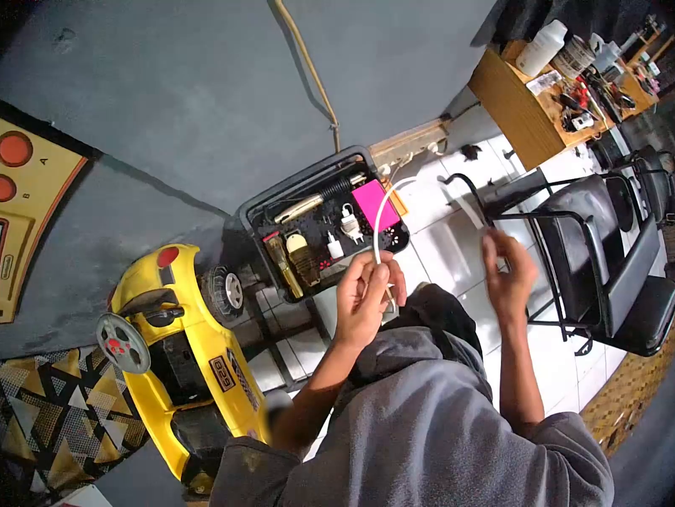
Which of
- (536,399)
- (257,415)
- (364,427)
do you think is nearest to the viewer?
(364,427)

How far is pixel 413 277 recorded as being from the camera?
127.5 centimetres

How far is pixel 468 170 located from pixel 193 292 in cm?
142.6

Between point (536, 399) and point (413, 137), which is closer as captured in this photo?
point (536, 399)

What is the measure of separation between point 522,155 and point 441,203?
2.483 feet

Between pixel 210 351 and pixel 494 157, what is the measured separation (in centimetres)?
166.2

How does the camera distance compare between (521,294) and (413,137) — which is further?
(413,137)

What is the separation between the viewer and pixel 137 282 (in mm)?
525

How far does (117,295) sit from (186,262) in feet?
0.877

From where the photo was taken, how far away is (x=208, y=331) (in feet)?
1.684

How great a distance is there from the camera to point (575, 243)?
61.5 centimetres

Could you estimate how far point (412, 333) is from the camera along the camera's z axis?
40.8 cm

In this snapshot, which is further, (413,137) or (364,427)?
(413,137)

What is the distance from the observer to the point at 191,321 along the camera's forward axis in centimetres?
48.7

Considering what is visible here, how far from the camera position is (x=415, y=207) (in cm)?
129.1

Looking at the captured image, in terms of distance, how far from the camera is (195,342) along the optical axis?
47.2 centimetres

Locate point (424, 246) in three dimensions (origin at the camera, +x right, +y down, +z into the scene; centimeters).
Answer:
(44.6, -3.5, 128.1)

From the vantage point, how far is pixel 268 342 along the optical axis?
1.245 metres

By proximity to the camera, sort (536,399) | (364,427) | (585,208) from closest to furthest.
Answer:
(364,427), (536,399), (585,208)

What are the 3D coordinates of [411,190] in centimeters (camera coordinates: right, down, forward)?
(38.7, -33.2, 129.1)

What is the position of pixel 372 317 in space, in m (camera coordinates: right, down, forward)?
(0.042, 0.076, 0.300)

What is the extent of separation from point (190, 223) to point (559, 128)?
0.956m

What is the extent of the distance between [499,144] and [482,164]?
22.4cm
